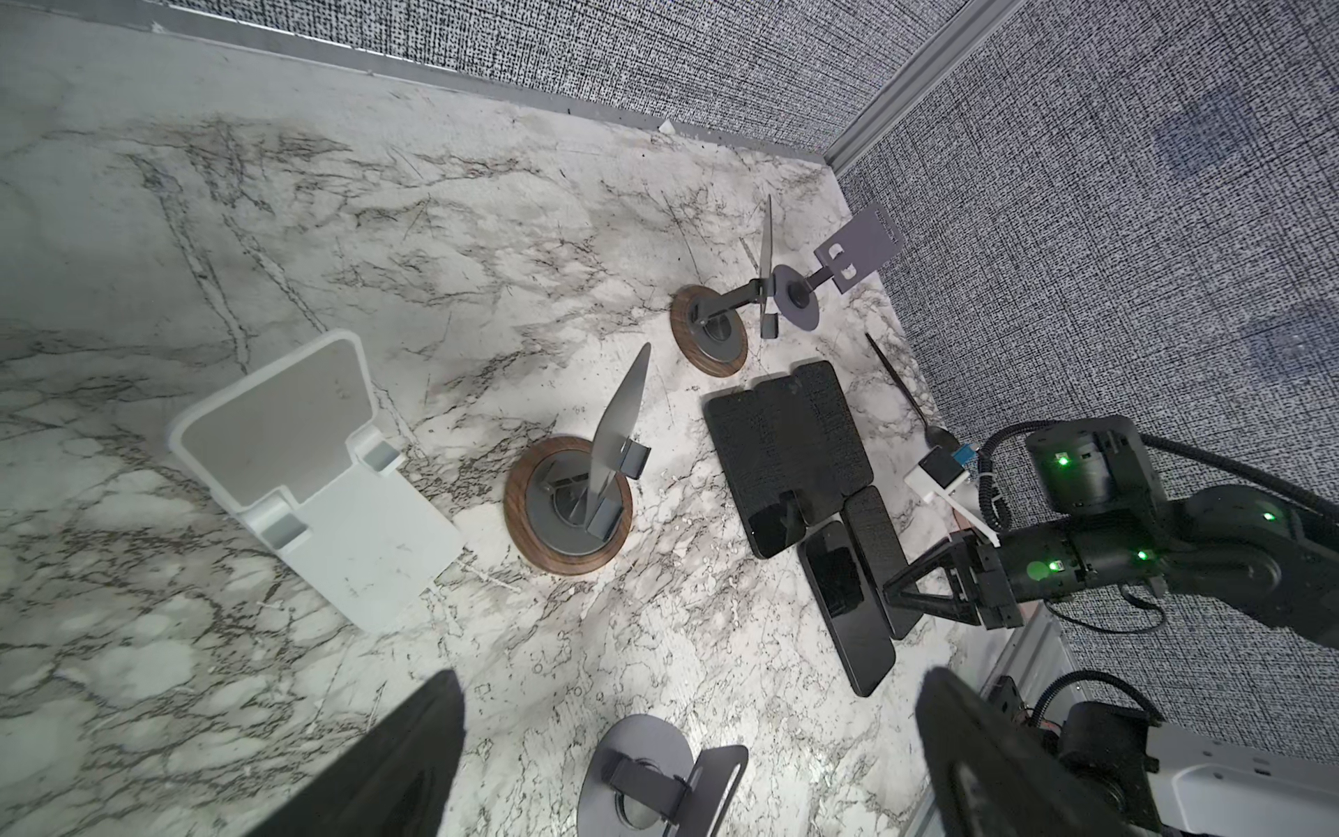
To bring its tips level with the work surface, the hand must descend 23.5 cm.
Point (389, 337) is 0.0 cm above the work surface.
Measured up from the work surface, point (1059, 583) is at 16.2 cm.
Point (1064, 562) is 17.0 cm above the work surface.
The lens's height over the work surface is 32.4 cm.
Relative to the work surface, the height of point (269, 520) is 3.7 cm.
